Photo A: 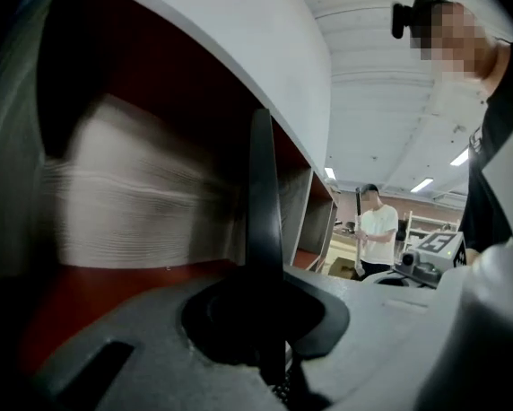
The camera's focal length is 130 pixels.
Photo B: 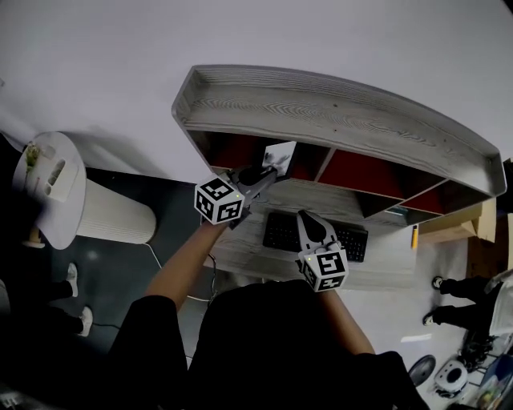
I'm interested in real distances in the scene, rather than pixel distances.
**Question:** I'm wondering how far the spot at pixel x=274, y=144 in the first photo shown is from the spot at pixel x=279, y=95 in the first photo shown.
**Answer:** about 27.7cm

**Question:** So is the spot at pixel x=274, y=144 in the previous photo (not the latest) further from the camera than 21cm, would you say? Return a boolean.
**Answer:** false

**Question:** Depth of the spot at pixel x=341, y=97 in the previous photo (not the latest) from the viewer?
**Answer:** about 136.8cm

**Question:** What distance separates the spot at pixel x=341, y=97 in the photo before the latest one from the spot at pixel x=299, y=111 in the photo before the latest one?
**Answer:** about 183.3cm

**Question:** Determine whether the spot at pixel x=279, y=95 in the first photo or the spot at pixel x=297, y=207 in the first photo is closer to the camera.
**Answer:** the spot at pixel x=297, y=207 in the first photo

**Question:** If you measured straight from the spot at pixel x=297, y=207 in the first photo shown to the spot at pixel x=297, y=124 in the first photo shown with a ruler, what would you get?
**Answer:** about 36.2cm

